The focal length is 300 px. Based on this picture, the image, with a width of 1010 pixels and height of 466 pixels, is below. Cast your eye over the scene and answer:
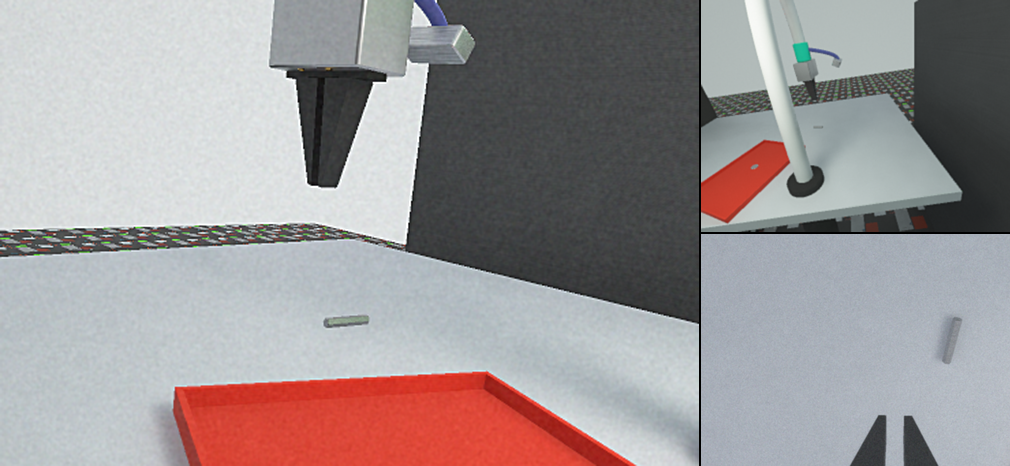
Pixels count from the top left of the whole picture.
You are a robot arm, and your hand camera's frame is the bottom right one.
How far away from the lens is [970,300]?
0.227m

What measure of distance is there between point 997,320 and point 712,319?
234 millimetres

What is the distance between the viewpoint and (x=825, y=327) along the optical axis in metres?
0.255

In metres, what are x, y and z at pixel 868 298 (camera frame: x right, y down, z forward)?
(0.011, -0.041, 0.238)

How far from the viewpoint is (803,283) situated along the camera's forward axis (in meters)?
0.239

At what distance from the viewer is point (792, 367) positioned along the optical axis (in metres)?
0.278

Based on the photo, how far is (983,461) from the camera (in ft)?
0.996

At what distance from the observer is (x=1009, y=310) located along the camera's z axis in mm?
226

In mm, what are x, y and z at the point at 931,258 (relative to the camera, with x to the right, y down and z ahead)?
(56, -67, 217)

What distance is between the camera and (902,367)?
10.36 inches

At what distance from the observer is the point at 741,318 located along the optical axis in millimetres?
261

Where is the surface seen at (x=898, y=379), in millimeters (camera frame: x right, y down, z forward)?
(39, 27, 269)

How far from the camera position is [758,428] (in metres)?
0.318
